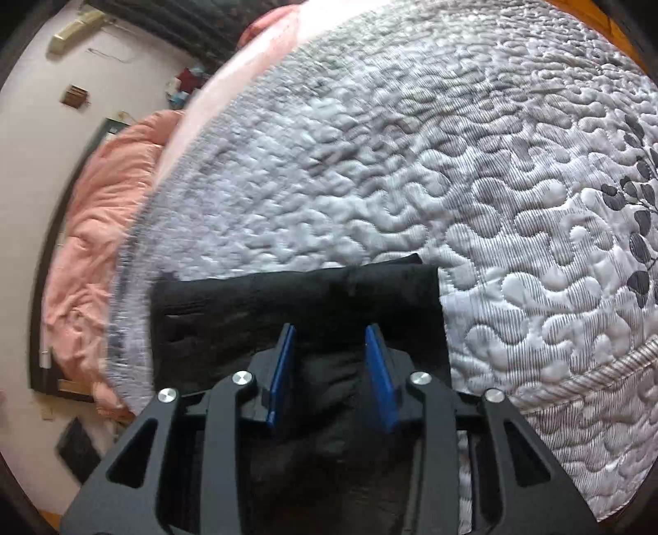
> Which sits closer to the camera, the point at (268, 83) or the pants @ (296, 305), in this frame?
The pants @ (296, 305)
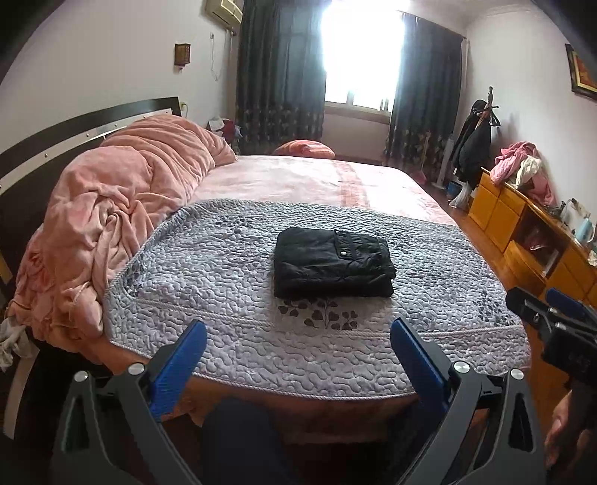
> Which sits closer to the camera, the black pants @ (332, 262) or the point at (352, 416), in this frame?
The point at (352, 416)
